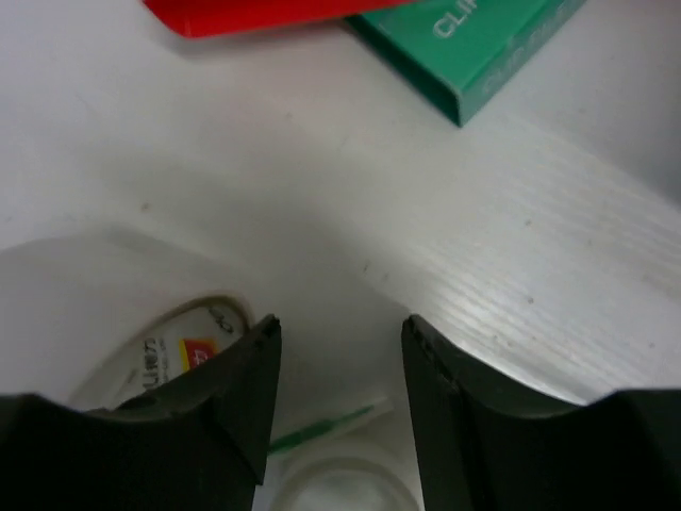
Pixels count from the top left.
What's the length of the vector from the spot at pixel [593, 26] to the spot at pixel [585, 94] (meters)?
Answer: 0.025 meters
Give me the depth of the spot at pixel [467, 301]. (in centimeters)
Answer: 15.0 centimeters
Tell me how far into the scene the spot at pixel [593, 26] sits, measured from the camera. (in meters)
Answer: 0.149 meters
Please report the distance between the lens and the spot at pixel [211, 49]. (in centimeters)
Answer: 15.8 centimeters
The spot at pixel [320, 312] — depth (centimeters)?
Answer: 15.3 centimeters
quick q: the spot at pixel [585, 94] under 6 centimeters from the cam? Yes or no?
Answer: no
